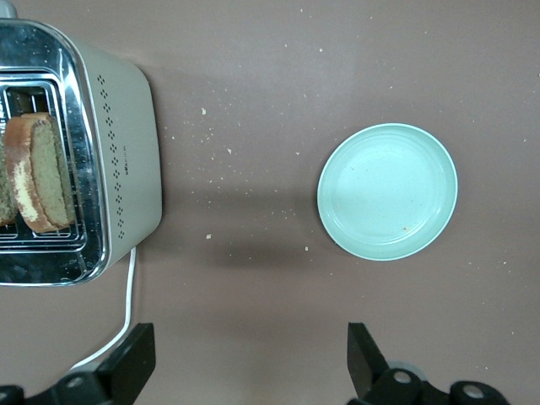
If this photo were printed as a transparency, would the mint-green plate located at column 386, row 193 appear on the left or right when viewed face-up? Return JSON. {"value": "right"}
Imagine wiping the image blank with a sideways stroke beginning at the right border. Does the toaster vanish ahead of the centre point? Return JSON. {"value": "no"}
